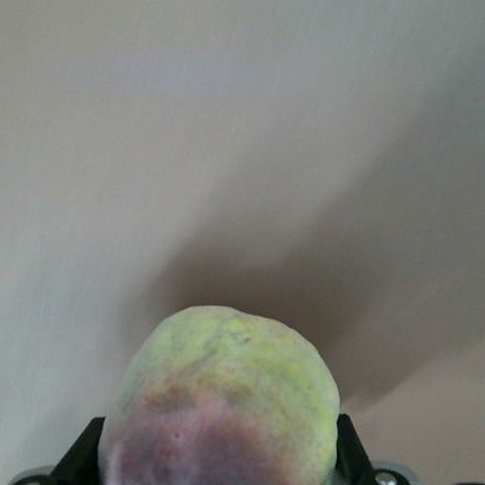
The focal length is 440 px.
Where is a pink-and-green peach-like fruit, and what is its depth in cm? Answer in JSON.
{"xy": [218, 442], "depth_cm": 11.4}
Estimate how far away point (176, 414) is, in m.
0.117
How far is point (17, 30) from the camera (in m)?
0.143
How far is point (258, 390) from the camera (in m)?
0.121
